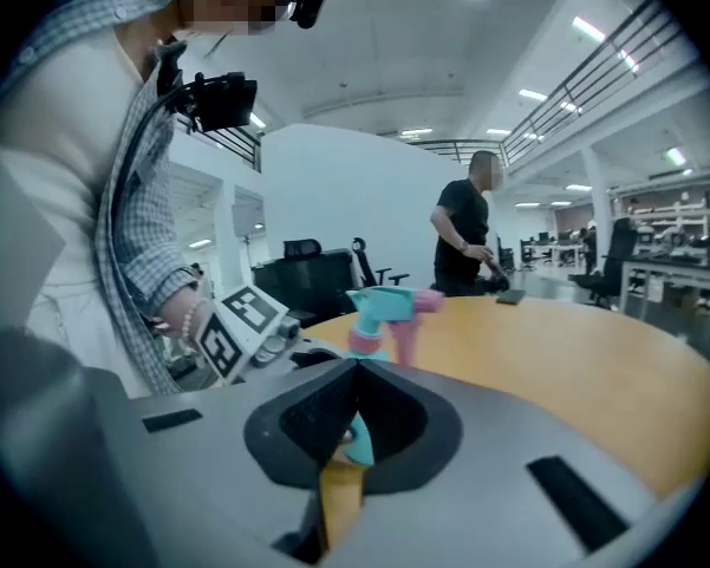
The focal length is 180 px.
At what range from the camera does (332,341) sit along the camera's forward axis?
1.490 ft

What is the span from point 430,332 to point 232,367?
17.07 inches

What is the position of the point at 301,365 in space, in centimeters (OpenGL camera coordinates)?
(-5.9, -9.1, -18.6)

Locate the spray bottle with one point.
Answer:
(359, 441)

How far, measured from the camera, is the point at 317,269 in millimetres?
1682

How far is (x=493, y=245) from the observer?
2.595m

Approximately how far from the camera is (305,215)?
270.3cm

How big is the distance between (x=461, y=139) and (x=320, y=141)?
392.2 cm

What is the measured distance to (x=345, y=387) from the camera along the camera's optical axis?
8.9 centimetres

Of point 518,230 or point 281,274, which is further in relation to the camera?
point 518,230

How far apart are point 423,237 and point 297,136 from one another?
290.1 centimetres

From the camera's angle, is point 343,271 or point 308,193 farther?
point 308,193

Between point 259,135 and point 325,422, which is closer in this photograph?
point 325,422

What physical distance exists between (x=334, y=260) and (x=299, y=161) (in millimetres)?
2061

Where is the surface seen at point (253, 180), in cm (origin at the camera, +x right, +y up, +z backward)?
(-199.8, 201.5, -289.0)

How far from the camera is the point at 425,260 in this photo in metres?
2.649

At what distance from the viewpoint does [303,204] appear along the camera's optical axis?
2690 mm

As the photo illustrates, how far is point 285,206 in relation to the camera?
2728 mm
